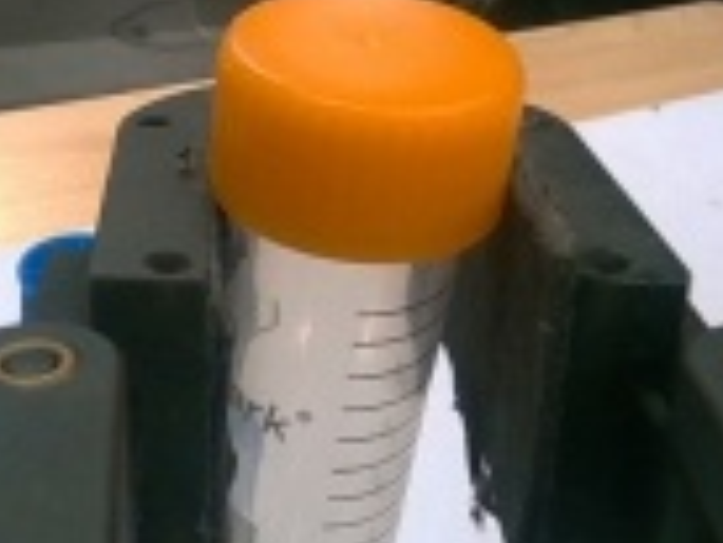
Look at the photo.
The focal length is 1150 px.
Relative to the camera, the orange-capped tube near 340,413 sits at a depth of 0.09 metres.
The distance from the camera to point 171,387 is 0.08 metres.
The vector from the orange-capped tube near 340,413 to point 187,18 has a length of 1.93 metres.
